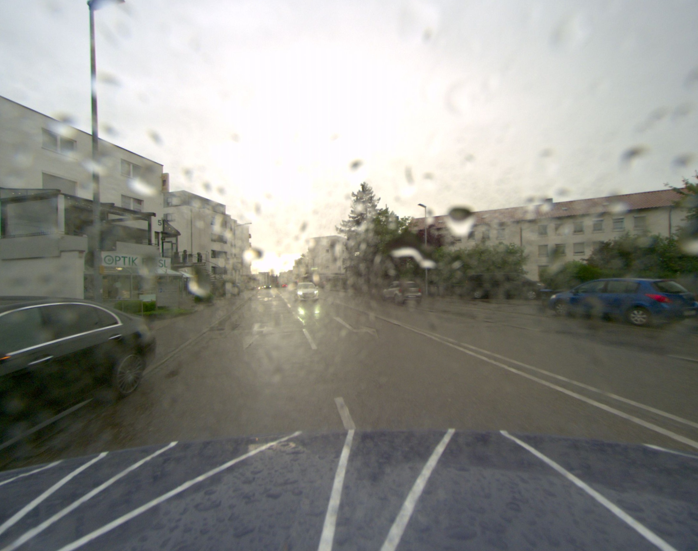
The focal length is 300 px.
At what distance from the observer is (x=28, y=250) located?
1713cm

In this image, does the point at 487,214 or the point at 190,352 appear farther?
the point at 487,214

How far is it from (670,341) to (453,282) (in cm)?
1869

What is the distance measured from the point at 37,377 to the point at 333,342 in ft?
18.7

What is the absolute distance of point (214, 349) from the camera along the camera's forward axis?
7.66 m

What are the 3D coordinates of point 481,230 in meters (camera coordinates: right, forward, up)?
(18.80, 41.74, 6.27)

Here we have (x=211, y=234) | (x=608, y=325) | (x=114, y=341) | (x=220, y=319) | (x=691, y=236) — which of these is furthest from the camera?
(x=211, y=234)

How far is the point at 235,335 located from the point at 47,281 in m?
15.0

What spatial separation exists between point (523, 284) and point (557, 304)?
938 cm

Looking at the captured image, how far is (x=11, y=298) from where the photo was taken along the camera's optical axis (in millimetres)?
17694

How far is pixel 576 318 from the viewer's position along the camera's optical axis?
1175cm

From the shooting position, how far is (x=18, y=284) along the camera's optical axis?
690 inches

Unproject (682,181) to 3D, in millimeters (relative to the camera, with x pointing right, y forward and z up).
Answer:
(23260, 20435, 6511)

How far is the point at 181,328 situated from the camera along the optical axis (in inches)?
436

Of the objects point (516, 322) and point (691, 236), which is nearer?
point (516, 322)

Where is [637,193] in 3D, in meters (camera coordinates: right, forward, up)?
(36.65, 37.32, 10.31)

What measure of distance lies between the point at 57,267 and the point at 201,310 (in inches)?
306

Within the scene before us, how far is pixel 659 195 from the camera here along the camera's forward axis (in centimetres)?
3526

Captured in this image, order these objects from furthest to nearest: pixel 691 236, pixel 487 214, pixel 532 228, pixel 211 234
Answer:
pixel 211 234 → pixel 487 214 → pixel 532 228 → pixel 691 236

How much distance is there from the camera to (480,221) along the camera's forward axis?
1661 inches

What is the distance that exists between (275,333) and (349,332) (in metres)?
2.46

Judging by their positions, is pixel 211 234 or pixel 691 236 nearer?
pixel 691 236

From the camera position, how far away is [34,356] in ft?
10.0
